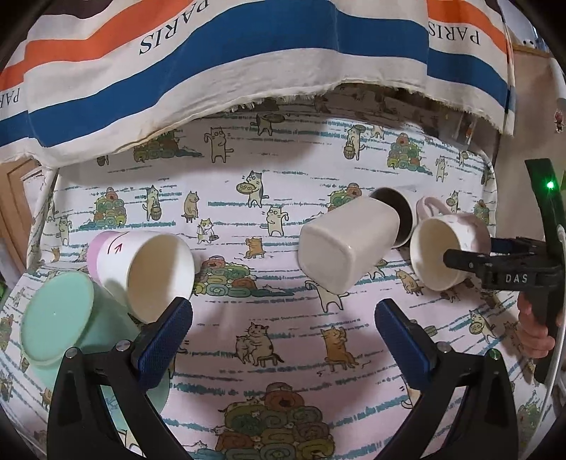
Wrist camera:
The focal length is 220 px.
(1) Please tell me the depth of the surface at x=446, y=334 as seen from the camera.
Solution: 6.0 inches
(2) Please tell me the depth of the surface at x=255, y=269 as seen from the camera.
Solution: 9.1 inches
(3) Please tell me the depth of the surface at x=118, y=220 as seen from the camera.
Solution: 10.8 inches
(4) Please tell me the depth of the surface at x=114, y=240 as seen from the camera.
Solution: 5.6 inches
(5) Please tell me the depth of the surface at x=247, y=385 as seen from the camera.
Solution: 5.0 inches
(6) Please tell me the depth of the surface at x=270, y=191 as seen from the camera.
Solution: 12.1 inches
